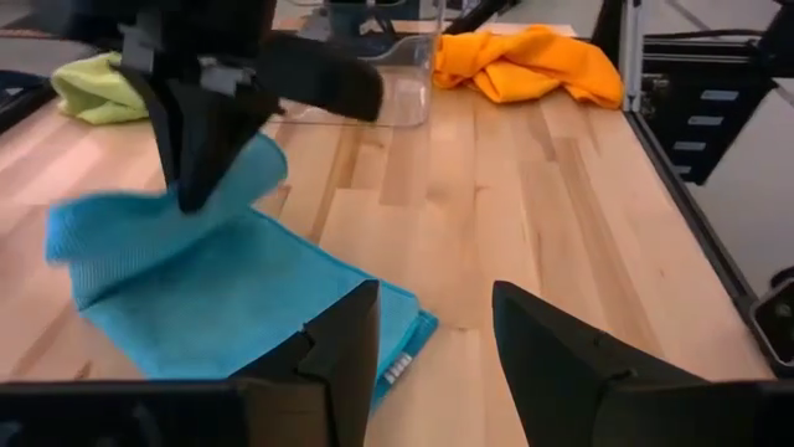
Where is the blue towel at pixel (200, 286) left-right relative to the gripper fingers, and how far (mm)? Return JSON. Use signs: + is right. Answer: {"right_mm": -157}
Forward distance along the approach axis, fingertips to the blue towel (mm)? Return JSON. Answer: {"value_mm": 164}
